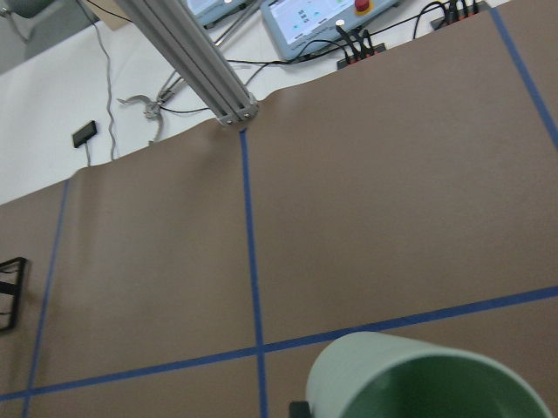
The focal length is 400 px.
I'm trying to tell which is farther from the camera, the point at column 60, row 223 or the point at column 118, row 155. The point at column 118, row 155 is further.
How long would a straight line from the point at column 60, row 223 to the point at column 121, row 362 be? It's about 32.8 cm.
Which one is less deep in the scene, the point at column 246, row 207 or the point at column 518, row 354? The point at column 518, row 354 is nearer the lens.
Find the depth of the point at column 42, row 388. 62.3 cm.
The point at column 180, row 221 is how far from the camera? 64.6 cm from the camera.
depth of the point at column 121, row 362 The camera is 58.4 cm from the point at column 121, row 362.
